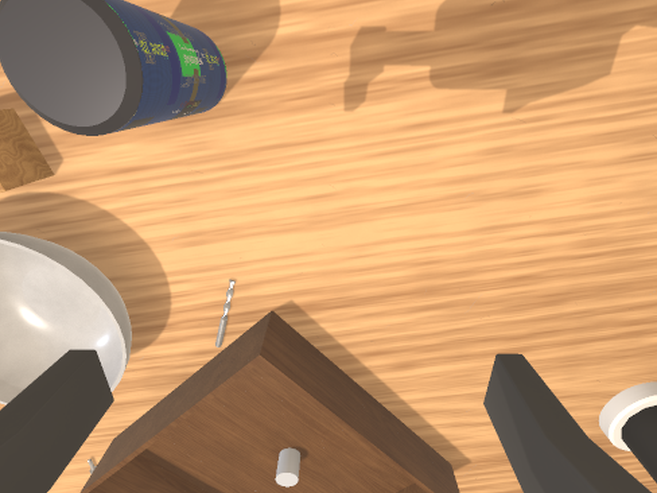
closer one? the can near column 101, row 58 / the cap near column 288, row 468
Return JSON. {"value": "can"}
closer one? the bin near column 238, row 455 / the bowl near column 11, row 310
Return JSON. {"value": "bowl"}
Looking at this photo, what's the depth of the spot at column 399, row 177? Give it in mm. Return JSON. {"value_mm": 294}
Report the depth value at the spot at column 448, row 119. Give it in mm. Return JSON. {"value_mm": 277}
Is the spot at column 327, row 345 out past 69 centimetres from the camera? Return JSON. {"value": false}
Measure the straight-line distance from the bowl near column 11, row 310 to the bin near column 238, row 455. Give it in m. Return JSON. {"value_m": 0.276}
